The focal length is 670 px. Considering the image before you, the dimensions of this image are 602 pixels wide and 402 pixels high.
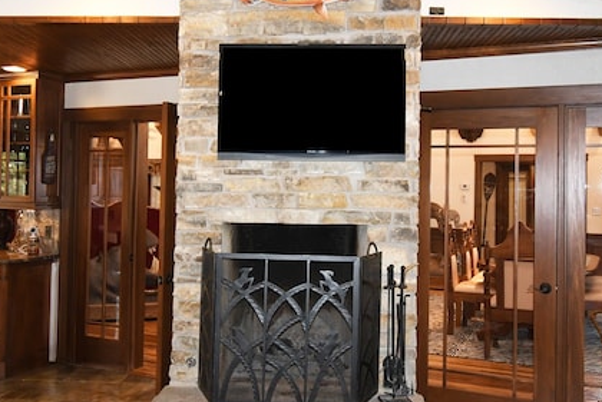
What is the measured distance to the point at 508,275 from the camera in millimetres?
4217

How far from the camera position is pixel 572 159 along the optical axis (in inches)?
158

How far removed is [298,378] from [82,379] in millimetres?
2632

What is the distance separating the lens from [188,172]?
3.41 m

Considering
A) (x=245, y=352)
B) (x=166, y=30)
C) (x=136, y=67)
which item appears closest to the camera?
(x=245, y=352)

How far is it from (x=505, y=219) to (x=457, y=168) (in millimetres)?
436

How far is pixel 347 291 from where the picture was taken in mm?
3072

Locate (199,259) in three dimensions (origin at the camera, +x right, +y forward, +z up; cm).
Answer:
(-51, 339, -30)

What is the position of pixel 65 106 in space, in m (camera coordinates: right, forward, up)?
(-2.01, 5.63, 0.81)

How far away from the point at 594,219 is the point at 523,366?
101cm

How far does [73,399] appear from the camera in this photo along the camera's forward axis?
15.4 feet

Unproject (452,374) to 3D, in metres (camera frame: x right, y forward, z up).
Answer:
(0.98, 4.37, -1.12)

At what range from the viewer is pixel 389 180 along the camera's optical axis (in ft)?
10.8

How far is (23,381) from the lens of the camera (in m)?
5.10

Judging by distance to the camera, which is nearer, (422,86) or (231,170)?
(231,170)

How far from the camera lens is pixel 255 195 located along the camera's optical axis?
3355 millimetres

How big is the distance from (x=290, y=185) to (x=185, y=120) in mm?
636

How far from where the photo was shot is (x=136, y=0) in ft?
11.7

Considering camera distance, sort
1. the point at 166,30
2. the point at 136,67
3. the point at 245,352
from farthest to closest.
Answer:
the point at 136,67 > the point at 166,30 > the point at 245,352

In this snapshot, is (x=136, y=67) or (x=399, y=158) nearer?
(x=399, y=158)

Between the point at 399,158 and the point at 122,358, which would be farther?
the point at 122,358

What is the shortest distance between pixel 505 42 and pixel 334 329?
206 cm

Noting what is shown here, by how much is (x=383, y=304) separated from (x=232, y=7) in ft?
5.51
